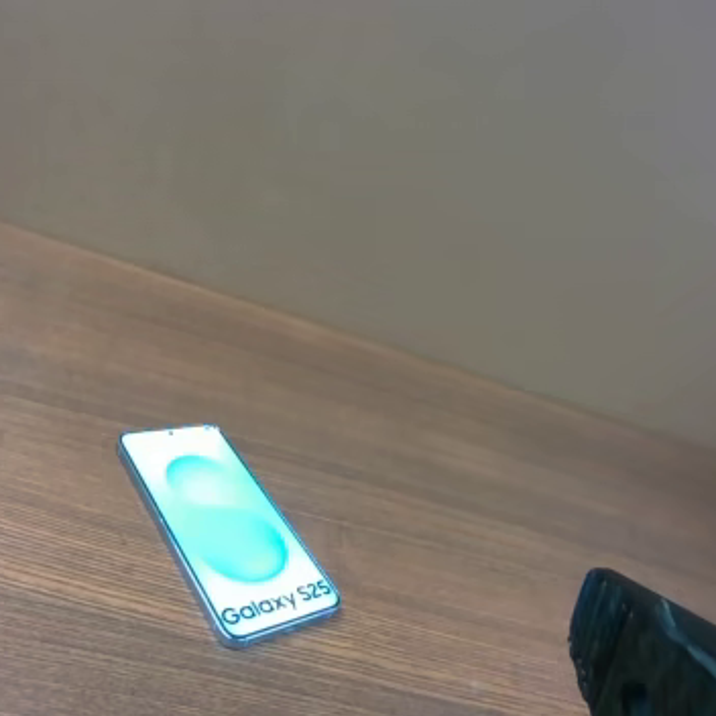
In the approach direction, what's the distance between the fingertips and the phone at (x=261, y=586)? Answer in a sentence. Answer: The gripper's remaining advance to be level with the phone at (x=261, y=586) is 175 millimetres.
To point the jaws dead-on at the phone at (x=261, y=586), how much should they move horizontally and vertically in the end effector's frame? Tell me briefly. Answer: You'd move 2 millimetres to the left and 169 millimetres down.
